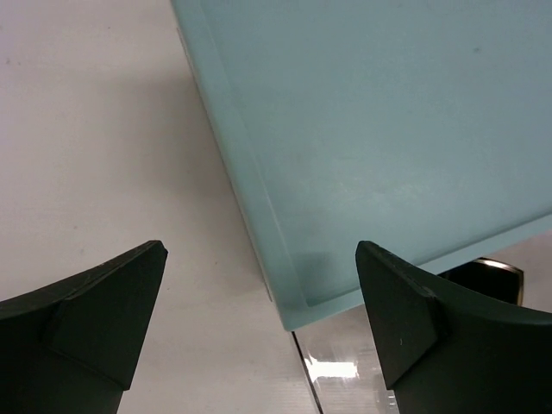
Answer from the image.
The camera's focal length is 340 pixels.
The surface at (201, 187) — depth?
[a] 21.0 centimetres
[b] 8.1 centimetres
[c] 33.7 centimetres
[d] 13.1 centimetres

[c]

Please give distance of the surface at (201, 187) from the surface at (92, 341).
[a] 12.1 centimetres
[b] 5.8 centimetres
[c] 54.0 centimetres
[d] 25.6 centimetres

[d]

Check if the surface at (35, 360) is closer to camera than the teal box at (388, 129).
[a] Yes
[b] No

[a]

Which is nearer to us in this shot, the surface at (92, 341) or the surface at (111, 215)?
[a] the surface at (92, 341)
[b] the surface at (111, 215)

[a]

